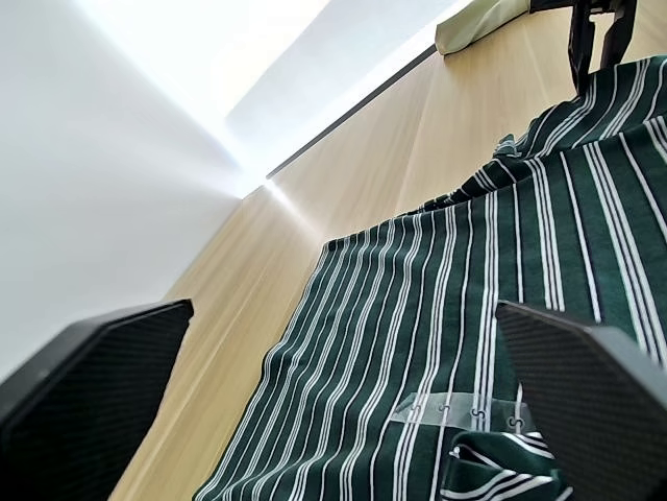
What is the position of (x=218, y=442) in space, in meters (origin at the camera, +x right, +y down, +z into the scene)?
(-0.107, 0.150, 0.280)

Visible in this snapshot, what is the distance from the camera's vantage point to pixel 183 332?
89 mm

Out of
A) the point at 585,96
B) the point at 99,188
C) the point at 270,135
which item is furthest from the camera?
the point at 270,135

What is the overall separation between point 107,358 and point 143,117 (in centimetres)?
97.0

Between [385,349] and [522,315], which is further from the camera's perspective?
[385,349]

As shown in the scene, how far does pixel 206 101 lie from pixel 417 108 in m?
0.697

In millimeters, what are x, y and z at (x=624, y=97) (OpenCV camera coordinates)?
(204, -125, 222)

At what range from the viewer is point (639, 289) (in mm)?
151

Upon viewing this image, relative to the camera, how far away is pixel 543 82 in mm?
325

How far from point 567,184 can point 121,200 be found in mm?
860

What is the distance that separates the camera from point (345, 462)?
7.26 inches

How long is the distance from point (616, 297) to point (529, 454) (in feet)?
0.301

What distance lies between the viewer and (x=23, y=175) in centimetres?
62.5

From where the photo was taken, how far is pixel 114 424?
0.062 m

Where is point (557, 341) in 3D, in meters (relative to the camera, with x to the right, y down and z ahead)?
(0.045, 0.014, 0.066)

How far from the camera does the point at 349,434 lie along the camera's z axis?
199 millimetres

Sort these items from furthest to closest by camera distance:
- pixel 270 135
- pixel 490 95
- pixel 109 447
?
pixel 270 135 → pixel 490 95 → pixel 109 447

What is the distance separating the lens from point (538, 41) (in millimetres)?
392

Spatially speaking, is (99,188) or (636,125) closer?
(636,125)

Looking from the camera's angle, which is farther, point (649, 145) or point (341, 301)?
point (341, 301)

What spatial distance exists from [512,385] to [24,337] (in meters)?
0.807

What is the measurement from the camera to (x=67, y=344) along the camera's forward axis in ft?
0.186

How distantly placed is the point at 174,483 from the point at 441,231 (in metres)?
0.322
